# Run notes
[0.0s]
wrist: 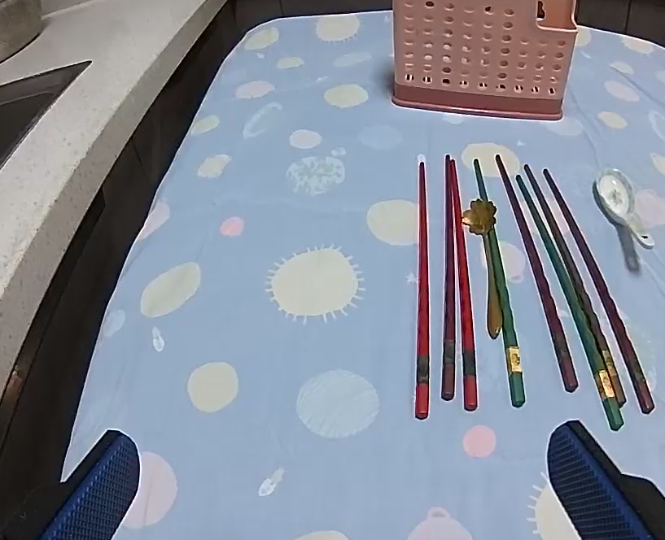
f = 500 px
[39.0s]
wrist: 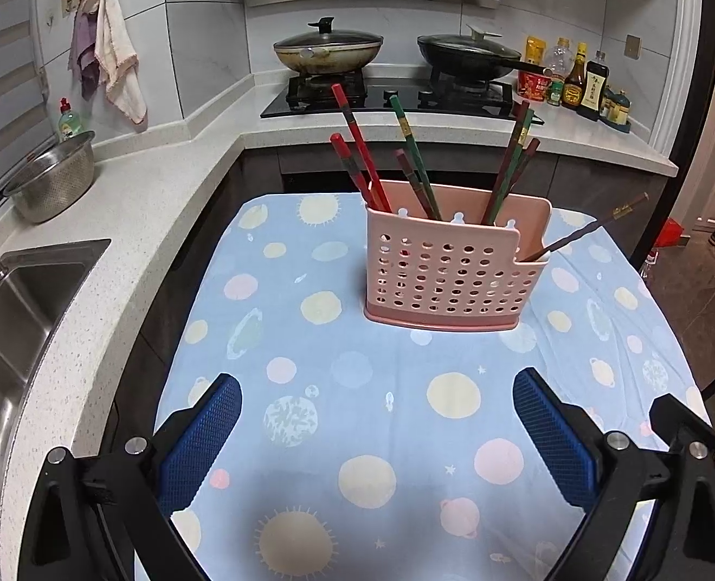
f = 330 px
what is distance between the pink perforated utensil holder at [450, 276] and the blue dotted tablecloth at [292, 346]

That's roughly 17.9cm.

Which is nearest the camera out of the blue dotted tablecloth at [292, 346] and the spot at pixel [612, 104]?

Should be the blue dotted tablecloth at [292, 346].

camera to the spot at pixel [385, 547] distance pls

That's 21.5cm.

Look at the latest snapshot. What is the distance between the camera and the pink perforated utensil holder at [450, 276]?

31.1cm or so.

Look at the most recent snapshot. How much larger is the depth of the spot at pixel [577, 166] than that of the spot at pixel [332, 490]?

About 46.8cm.

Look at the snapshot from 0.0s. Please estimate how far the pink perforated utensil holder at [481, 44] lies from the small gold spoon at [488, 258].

Just about 22.5cm.

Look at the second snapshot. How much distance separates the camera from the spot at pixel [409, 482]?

I'd say 25.5cm.

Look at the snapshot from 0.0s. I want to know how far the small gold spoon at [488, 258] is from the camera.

Roughly 35.8cm from the viewpoint.

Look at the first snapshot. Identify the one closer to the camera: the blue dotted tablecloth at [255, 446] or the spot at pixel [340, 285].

The blue dotted tablecloth at [255, 446] is closer to the camera.

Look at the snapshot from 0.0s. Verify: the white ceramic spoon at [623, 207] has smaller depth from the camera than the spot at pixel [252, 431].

no

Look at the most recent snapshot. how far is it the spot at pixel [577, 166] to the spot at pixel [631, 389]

They're about 68.5cm apart.

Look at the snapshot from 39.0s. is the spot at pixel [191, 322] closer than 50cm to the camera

yes

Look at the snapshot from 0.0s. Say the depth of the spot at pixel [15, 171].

The camera is 40.4cm from the spot at pixel [15, 171].

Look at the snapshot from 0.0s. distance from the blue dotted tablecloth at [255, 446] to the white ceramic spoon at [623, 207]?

Around 35.1cm, point to point.

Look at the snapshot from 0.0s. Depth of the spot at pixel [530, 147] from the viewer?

I'd say 44.6cm.

